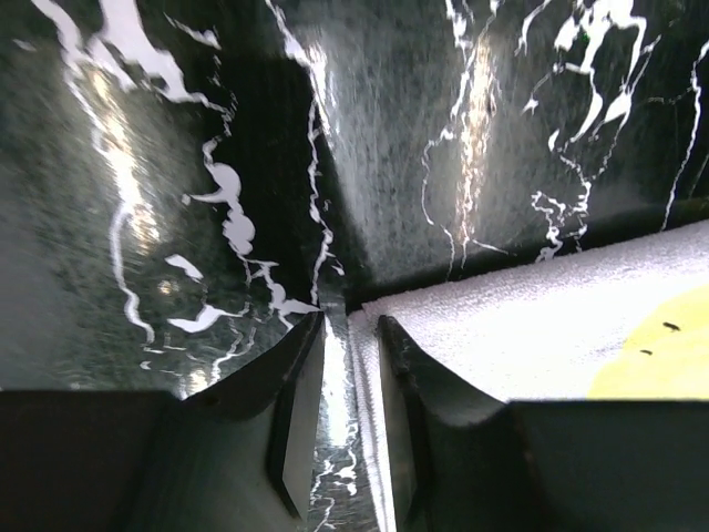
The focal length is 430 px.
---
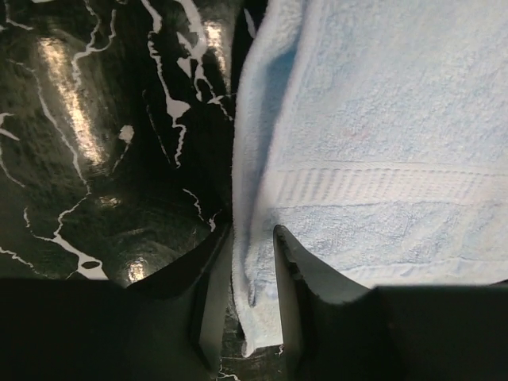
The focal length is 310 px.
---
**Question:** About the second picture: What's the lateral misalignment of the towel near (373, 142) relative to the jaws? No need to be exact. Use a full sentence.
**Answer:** The left/right gap between the gripper fingers and the towel near (373, 142) measures 56 mm to the right.

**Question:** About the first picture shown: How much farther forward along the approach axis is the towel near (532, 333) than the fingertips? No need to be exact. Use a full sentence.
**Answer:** Measured along the approach axis, the fingertips are short of the towel near (532, 333) by 15 mm.

